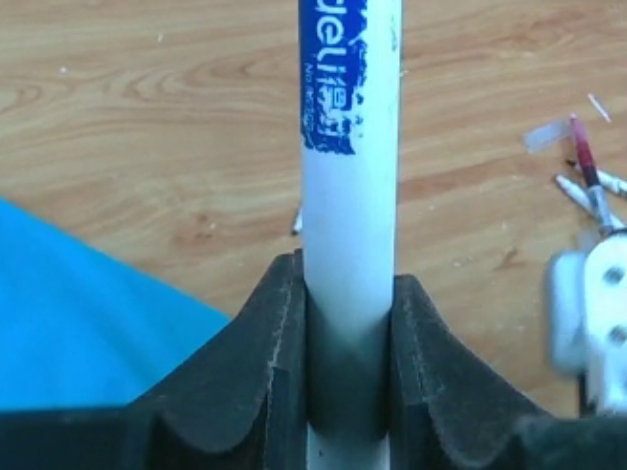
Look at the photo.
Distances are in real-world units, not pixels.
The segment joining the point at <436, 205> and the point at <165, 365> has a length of 20.3 cm.
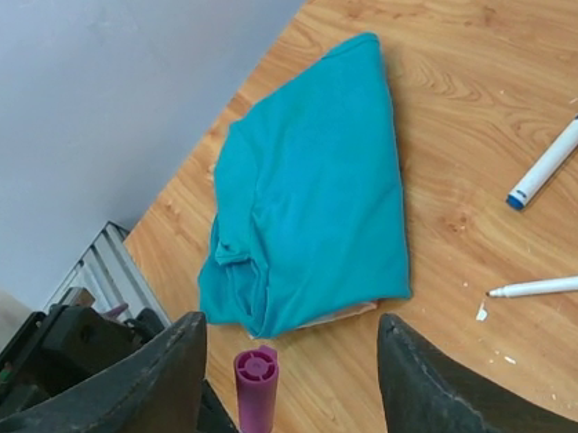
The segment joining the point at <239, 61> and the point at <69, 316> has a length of 64.9 cm.
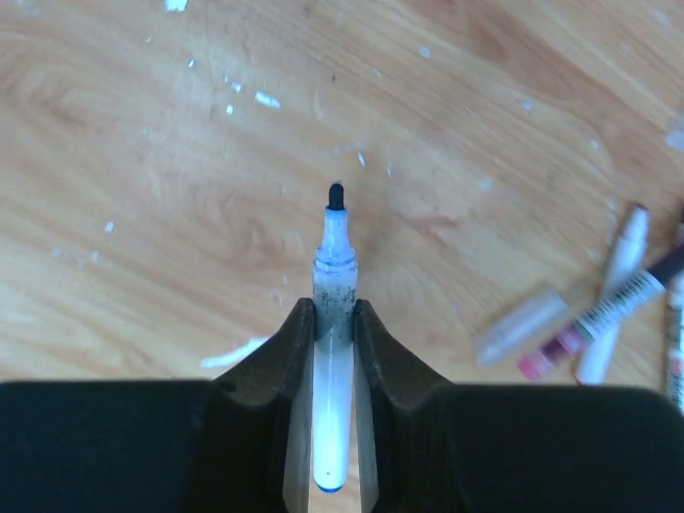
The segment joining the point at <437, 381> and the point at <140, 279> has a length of 13.4 cm.
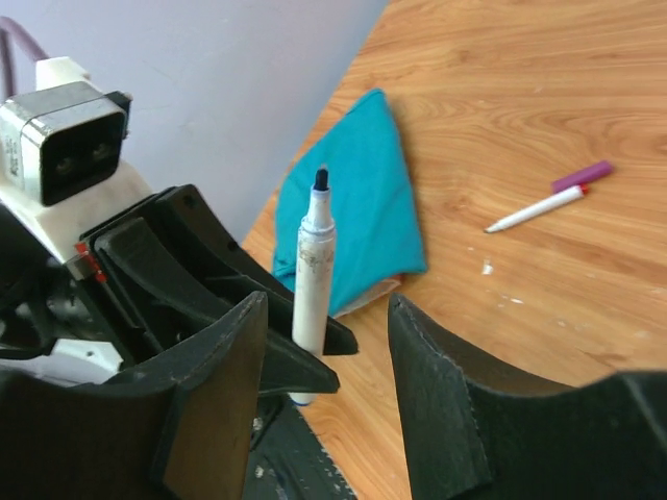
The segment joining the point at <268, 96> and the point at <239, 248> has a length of 60.9 cm.
